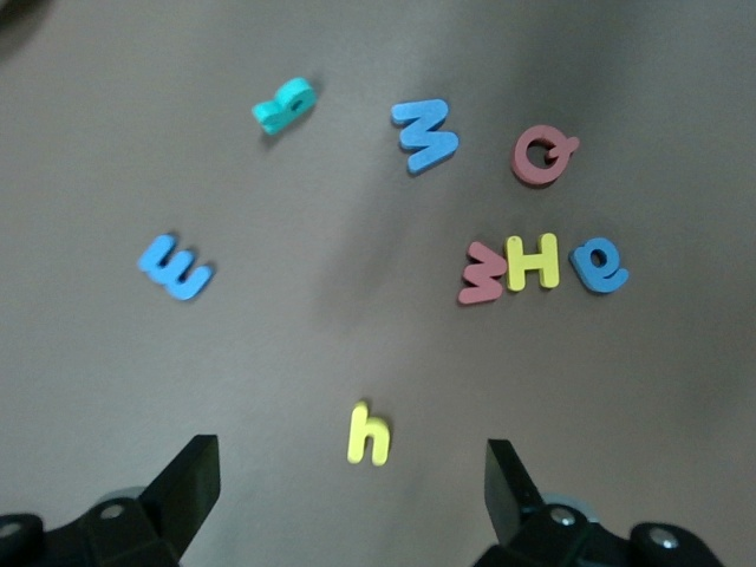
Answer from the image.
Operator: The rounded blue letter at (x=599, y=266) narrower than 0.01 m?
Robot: No
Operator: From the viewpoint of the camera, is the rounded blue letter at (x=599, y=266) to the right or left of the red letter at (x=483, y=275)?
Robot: Right
